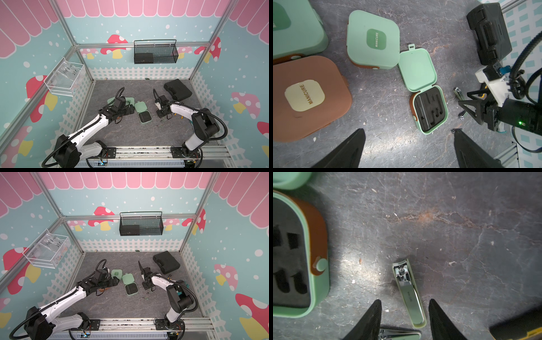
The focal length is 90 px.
Question: is the closed mint green case near (373,39) more right than the gripper fingers
(Y/N)
Answer: N

Question: Along the approach axis, how far is the closed mint green case near (373,39) ahead of the jaws in cm? Spell it out.
Answer: fifteen centimetres

Question: In image space from the wrist cam, does the gripper go up or down toward the closed mint green case near (373,39)?
Answer: up

